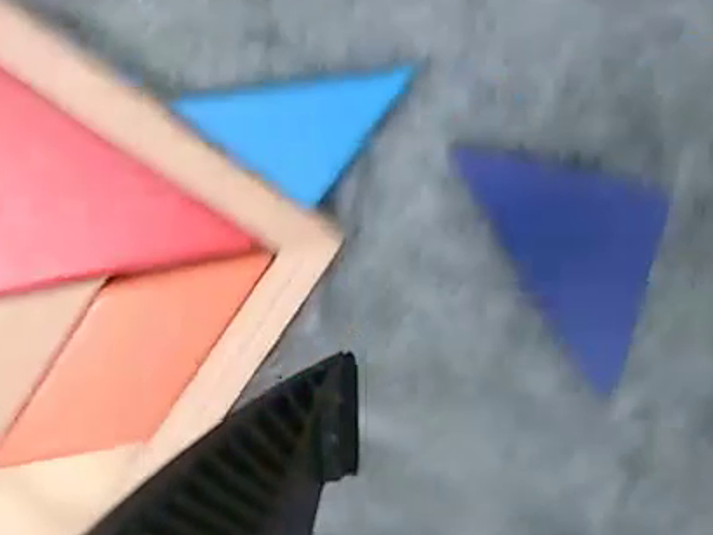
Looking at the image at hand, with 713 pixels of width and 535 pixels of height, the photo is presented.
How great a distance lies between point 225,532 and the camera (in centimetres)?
9.1

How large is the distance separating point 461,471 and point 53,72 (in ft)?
0.406

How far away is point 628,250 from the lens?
166 millimetres

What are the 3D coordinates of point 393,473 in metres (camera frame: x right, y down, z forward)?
(0.009, 0.049, 0.187)

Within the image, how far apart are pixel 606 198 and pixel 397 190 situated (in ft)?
0.147

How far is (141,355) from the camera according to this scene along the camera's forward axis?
0.167m

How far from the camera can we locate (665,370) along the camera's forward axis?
0.594ft

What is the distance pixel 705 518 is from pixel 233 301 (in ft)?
0.419

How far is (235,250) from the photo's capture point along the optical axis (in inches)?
6.38

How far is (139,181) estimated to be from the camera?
0.158m

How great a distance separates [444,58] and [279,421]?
0.089 meters

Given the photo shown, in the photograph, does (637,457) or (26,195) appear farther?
(637,457)

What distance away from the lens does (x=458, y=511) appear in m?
0.190

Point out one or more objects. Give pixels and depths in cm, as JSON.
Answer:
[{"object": "dark blue triangle", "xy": [571, 245], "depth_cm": 16.6}]

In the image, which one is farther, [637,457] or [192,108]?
[637,457]

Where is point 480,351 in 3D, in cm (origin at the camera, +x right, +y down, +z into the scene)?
(2.9, 1.9, 17.9)

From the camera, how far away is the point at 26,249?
0.162m
